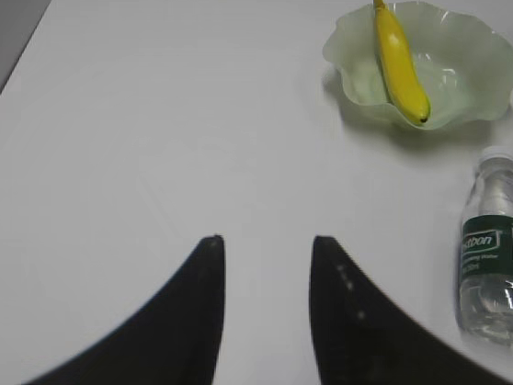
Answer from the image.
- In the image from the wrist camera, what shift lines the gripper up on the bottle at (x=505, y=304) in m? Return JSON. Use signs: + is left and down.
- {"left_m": -0.166, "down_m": 0.136}
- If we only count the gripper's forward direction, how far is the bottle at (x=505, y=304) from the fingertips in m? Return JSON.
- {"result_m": 0.155}
